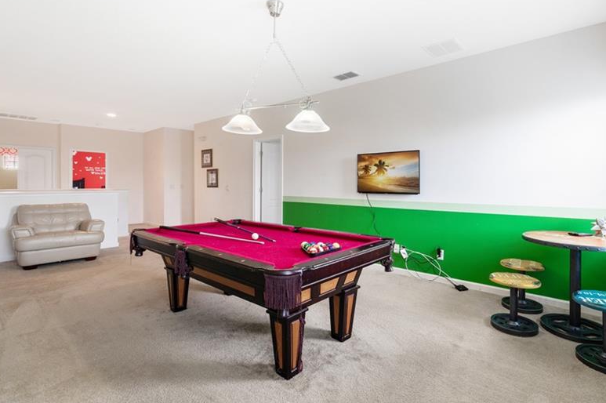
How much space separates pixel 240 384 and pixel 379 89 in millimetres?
3795

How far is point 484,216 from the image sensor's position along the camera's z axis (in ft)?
11.2

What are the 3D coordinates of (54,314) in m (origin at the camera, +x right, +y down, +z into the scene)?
(-2.22, 1.00, 3.19)

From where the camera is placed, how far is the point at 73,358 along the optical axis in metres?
2.40

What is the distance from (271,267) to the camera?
180 centimetres

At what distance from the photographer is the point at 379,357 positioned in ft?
7.43

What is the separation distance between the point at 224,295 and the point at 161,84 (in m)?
3.27

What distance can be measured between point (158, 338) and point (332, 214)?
2.97 metres

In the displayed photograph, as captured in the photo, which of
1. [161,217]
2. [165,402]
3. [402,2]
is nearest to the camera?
[165,402]

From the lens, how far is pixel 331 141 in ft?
16.2

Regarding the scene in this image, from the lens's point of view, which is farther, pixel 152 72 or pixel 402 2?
pixel 152 72

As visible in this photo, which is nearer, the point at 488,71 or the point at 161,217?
the point at 488,71

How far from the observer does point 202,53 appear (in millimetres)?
3629

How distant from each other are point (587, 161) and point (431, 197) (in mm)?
1586

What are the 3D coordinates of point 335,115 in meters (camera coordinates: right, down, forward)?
(0.53, -1.36, 4.87)

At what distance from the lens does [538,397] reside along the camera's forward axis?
1.77 meters

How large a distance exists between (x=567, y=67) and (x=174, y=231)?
4.11 meters

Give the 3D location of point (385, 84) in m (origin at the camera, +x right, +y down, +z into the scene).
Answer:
(1.16, -1.64, 4.21)

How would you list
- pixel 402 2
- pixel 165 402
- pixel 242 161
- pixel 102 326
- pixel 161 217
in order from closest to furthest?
pixel 165 402 → pixel 402 2 → pixel 102 326 → pixel 242 161 → pixel 161 217

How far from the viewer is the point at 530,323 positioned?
100 inches

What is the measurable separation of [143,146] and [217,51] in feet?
21.5

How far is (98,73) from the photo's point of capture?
4.36 metres

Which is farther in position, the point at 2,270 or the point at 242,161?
the point at 242,161
